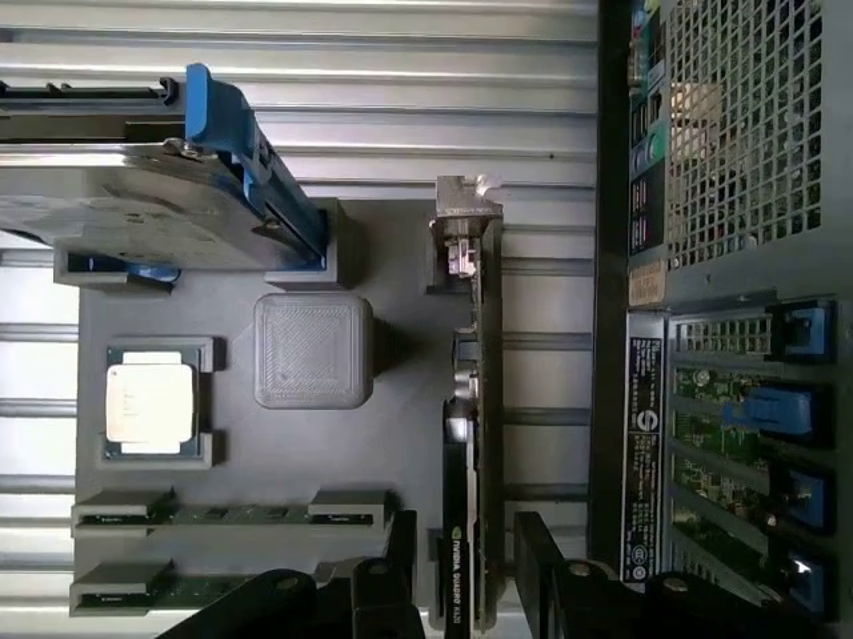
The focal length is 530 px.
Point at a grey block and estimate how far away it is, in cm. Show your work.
Pixel: (313, 349)
Endpoints: (255, 350), (372, 350)
Size in the image = 372 - 255 = 117 px
Physical size ≈ 2.8 cm
Depth = focal length × physical size / size in the image = 530 × 2.8 / 117 = 12.7 cm
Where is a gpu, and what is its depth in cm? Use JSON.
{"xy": [471, 401], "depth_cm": 19.4}
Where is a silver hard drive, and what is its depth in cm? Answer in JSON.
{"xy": [120, 201], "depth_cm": 14.8}
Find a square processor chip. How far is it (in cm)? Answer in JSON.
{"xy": [152, 401], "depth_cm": 24.9}
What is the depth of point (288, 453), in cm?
26.3
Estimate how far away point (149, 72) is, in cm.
27.8
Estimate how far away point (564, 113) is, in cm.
27.7
